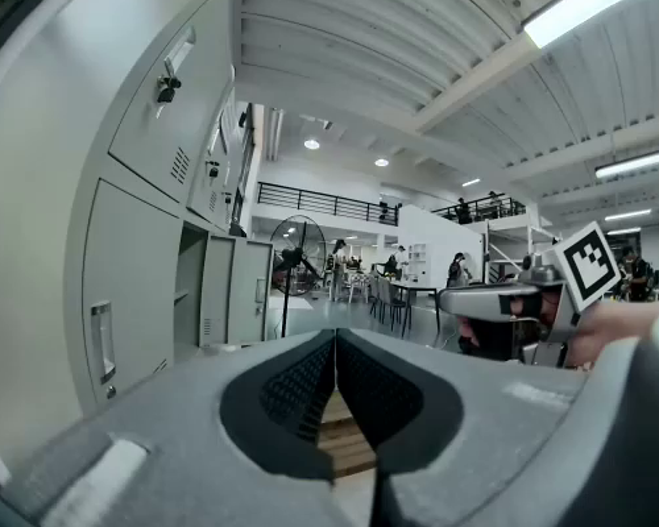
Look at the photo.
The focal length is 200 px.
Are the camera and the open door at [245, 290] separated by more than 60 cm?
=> yes
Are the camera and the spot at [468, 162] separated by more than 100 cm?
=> yes
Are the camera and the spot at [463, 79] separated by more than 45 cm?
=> yes
